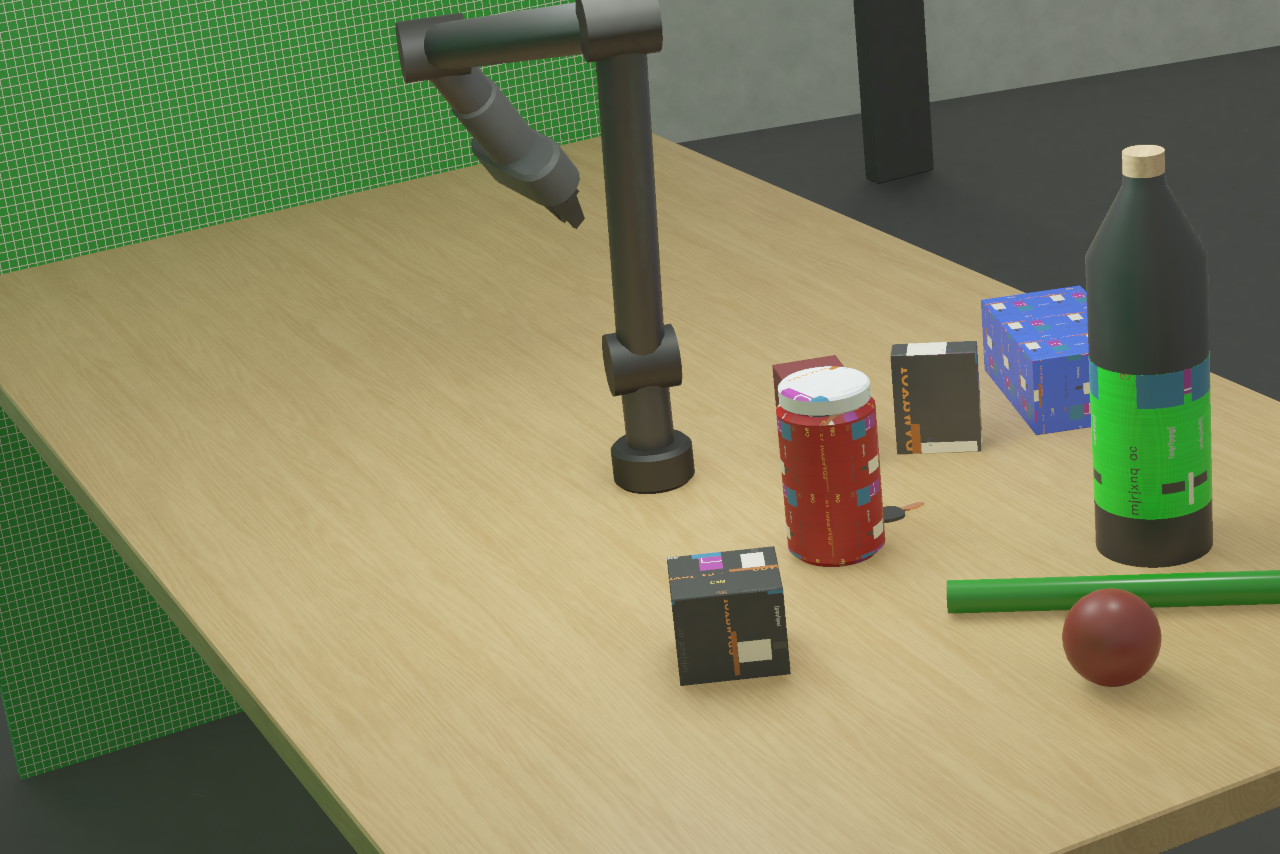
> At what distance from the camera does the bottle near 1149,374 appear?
6.0 feet
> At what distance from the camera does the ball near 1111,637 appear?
5.5 feet
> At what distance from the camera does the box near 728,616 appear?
5.8 feet
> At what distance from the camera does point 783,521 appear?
6.6 feet
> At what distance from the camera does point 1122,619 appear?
5.5 feet
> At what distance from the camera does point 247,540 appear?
6.9 feet
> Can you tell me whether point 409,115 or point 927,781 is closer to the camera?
point 927,781
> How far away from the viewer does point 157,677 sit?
10.2 feet
